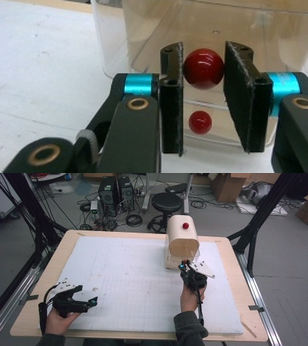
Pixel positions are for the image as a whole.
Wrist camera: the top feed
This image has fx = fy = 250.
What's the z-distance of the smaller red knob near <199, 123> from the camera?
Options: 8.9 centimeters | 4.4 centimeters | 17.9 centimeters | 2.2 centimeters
17.9 centimeters

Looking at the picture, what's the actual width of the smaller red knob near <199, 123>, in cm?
1.6 centimeters.

